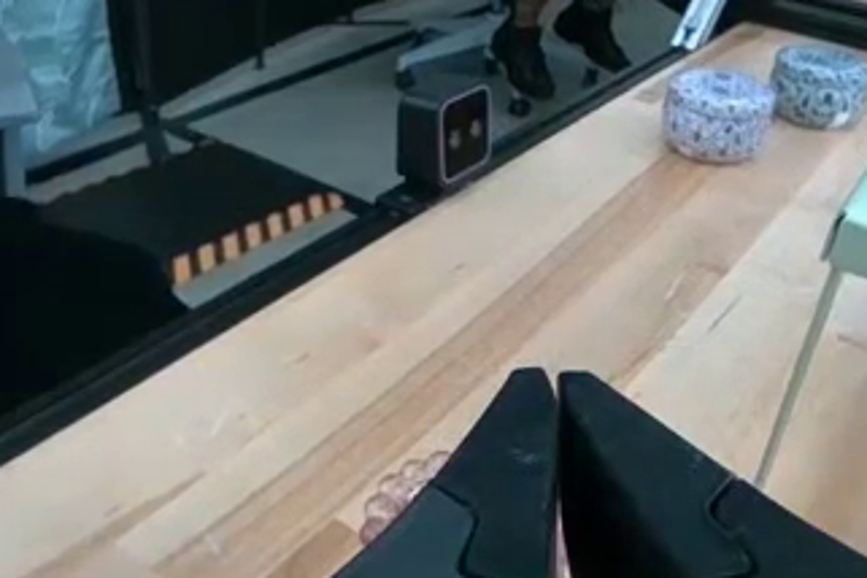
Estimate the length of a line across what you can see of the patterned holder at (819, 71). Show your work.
Actual span ≈ 5.3 cm
Opposite edges: (822, 47), (822, 128)
Apparent span = 128 - 47 = 81 px
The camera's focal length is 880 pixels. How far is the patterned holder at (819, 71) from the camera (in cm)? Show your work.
Distance from the camera = focal length × actual span / apparent span = 880 × 5.3 / 81 = 57.6 cm
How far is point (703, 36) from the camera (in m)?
0.685
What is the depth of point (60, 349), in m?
0.577
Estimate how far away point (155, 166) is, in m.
2.248
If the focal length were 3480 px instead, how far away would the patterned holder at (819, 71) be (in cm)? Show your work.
Distance from the camera = focal length × actual span / apparent span = 3480 × 5.3 / 81 = 227.7 cm
